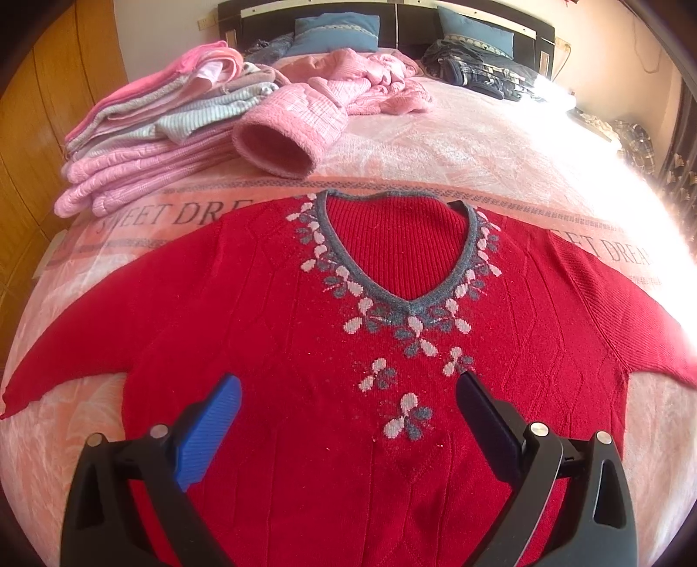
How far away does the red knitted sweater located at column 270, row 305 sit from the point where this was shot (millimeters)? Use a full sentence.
From the viewpoint of this photo, the red knitted sweater located at column 270, row 305 is 204 millimetres away.

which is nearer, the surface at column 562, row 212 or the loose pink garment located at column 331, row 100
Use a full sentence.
When the surface at column 562, row 212 and the loose pink garment located at column 331, row 100 are compared by distance to the camera, the closer is the surface at column 562, row 212.

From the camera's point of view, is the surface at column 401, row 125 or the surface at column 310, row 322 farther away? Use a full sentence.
Given the surface at column 310, row 322 and the surface at column 401, row 125, the farther one from the lens is the surface at column 401, row 125.

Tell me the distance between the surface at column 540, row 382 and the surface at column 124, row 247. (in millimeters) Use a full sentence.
Going straight from the surface at column 540, row 382 to the surface at column 124, row 247 covers 467 millimetres.

